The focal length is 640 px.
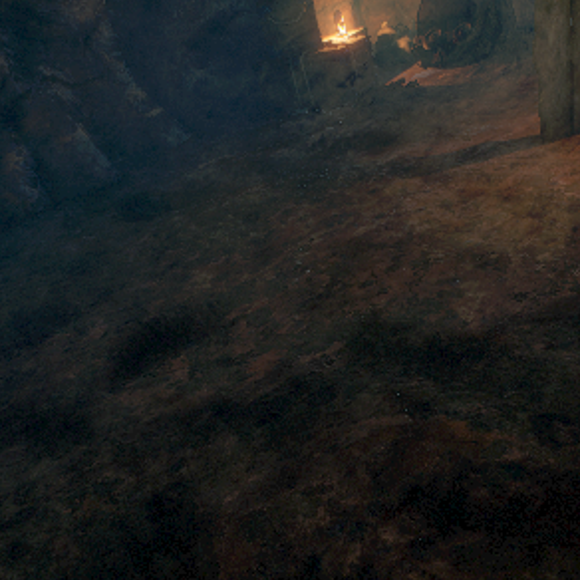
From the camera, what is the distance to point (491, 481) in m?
2.91

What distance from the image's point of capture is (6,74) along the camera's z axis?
436 inches

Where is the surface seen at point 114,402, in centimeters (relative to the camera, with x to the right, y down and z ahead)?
(-129, 87, 481)

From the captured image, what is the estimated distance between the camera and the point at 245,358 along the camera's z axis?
4837 millimetres

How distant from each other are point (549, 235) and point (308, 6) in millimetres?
8378

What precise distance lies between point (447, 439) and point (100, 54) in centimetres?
1101

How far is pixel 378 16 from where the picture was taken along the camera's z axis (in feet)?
50.9

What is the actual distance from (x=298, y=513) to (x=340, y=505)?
214mm

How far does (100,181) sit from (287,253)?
19.7 ft

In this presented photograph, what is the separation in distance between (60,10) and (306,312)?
9122 mm

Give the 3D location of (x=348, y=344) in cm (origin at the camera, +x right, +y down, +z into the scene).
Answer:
(44, 42, 461)

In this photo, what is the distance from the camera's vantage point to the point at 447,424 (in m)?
3.35

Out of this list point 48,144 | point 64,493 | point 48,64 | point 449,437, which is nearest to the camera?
point 449,437

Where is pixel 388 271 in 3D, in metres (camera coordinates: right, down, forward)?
(0.84, -0.12, 5.41)

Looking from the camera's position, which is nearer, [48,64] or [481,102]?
[481,102]

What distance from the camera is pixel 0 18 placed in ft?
38.6

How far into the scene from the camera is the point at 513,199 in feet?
20.0

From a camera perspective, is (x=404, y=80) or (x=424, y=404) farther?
(x=404, y=80)

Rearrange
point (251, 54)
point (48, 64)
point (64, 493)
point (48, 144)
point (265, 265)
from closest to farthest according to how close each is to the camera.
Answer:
point (64, 493), point (265, 265), point (48, 144), point (48, 64), point (251, 54)

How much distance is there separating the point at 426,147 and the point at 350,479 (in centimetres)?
612

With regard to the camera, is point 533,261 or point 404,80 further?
point 404,80

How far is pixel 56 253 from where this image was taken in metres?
8.70

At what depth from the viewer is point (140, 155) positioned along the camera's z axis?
40.6ft
